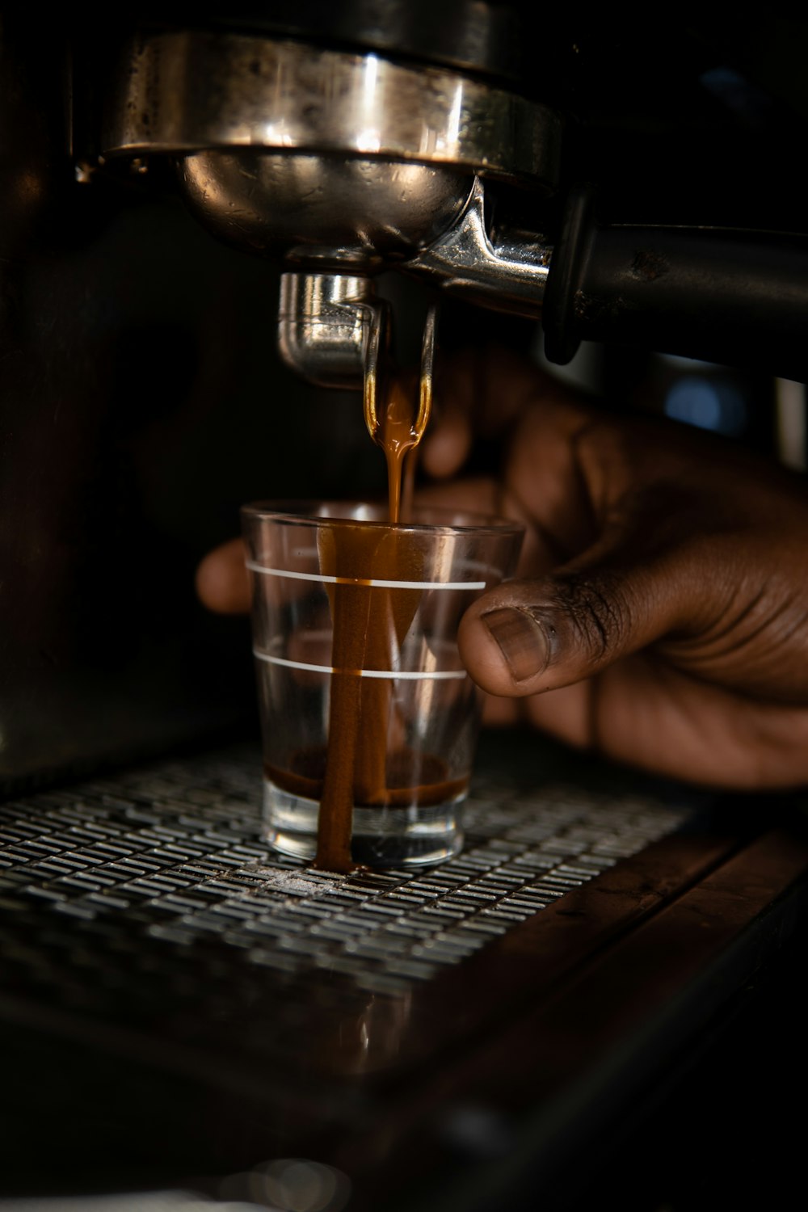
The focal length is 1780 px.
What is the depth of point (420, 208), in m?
0.28
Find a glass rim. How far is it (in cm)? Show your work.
Pixel: (407, 528)
Edges: (240, 508), (526, 528)
Span in pixels = sqrt((526 - 240)**2 + (528 - 508)**2) = 287 px
Physical span ~ 5.0 cm
Depth = focal length * physical span / span in pixels = 1780 * 5.0 / 287 = 31.0 cm
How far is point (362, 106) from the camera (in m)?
0.26
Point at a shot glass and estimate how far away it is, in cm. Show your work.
Pixel: (368, 676)
Edges: (361, 862), (372, 506)
Span in pixels = sqrt((372 - 361)**2 + (862 - 506)**2) = 356 px
Physical span ~ 6.0 cm
Depth = focal length * physical span / span in pixels = 1780 * 6.0 / 356 = 30.0 cm
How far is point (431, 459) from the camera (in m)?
0.41
